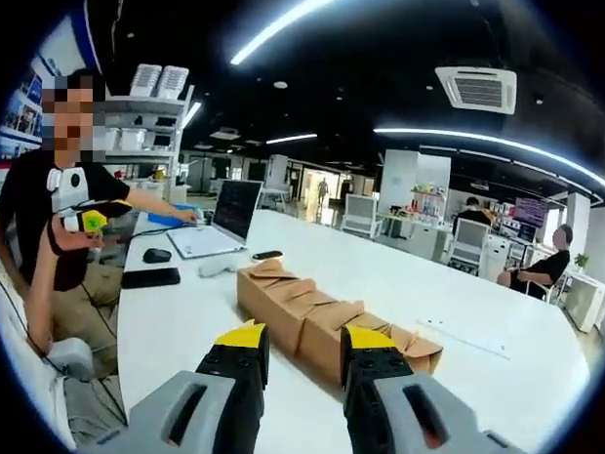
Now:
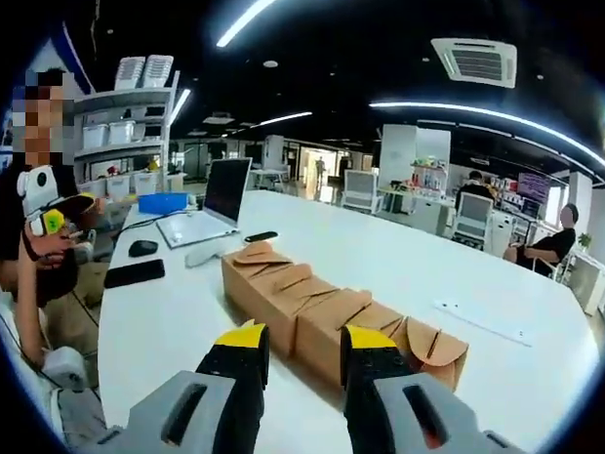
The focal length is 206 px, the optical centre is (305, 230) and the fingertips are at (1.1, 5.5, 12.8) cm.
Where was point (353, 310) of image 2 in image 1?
[349, 316]
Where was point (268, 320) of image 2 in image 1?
[279, 323]
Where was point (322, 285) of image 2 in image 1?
[324, 297]
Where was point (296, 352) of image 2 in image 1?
[300, 351]
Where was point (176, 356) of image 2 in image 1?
[189, 356]
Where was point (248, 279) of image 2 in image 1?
[263, 289]
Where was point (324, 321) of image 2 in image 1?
[327, 323]
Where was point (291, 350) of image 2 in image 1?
[296, 348]
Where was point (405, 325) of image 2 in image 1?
[390, 330]
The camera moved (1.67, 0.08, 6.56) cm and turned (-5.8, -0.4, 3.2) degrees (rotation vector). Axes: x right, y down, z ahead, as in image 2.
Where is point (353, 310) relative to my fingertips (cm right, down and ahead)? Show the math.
Same point in image 1: (349, 316)
Lens distortion: too large to triangulate
Depth by eye ≈ 22.1 cm
Right of the camera ≈ 5.6 cm
Down from the camera ≈ 9.3 cm
From the fingertips = (right, down, depth) - fingertips = (5.6, 9.3, 22.1) - (1.1, 5.5, 12.8) = (4.5, 3.8, 9.3) cm
Between the fingers? no
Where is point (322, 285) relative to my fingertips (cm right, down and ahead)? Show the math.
Same point in image 1: (324, 297)
Lens distortion: too large to triangulate
Depth by eye ≈ 27.7 cm
Right of the camera ≈ 2.4 cm
Down from the camera ≈ 7.6 cm
From the fingertips = (right, down, depth) - fingertips = (2.4, 7.6, 27.7) - (1.1, 5.5, 12.8) = (1.3, 2.1, 14.9) cm
Between the fingers? no
